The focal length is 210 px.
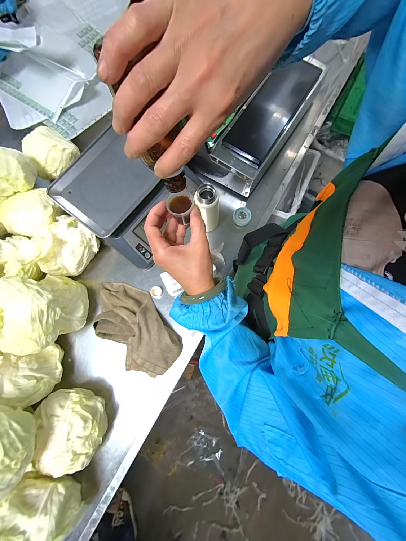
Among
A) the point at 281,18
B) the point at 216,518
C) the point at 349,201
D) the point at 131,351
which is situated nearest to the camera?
the point at 281,18

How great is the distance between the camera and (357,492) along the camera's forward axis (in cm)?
15.2

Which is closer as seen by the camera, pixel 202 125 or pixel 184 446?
pixel 202 125

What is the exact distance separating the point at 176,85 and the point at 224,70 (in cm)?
3.3

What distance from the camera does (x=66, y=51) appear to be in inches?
28.70

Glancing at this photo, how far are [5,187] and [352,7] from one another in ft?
2.573

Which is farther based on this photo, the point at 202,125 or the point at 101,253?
the point at 101,253

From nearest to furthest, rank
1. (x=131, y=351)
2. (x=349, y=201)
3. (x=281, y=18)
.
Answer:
(x=281, y=18)
(x=349, y=201)
(x=131, y=351)

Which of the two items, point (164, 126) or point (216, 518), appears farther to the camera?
point (216, 518)

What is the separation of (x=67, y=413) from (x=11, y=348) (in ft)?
0.603

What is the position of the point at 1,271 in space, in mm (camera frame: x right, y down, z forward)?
(-508, 3, 519)

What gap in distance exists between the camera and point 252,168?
1.904ft

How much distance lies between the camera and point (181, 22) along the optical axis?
4.95 inches

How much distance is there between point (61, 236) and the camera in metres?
0.560

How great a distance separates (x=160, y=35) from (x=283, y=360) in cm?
30.4

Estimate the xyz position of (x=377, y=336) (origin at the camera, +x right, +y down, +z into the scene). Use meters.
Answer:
(0.130, 0.049, 0.154)

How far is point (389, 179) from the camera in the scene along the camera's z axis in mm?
189

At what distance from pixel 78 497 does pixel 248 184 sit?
87.1cm

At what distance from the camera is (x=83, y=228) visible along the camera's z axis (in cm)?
56.8

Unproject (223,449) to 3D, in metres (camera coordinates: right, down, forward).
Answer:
(0.102, 0.912, 1.048)

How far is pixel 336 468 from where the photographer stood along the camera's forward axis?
0.166m

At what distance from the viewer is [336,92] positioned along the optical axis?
28.09 inches

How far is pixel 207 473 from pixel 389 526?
1.222m
